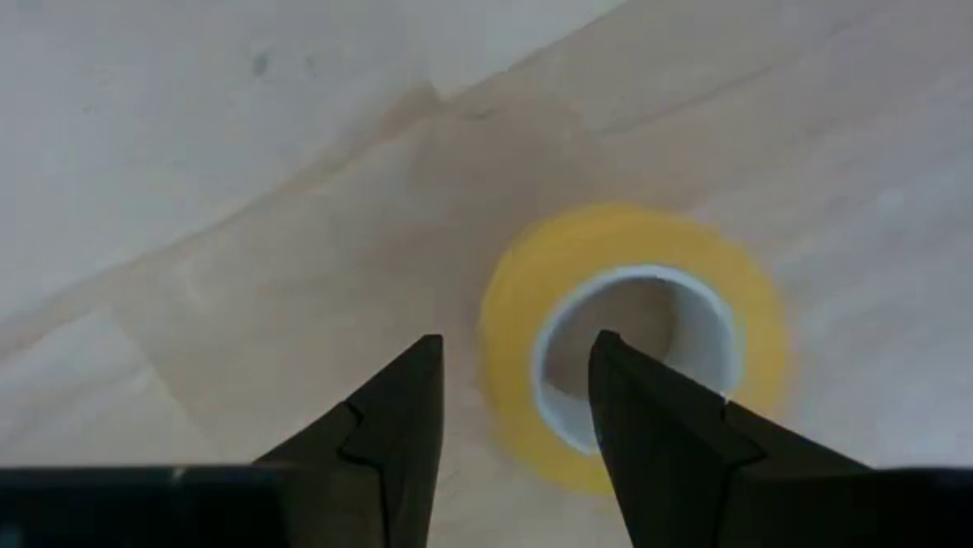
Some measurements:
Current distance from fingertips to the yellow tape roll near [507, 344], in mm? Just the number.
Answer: 3
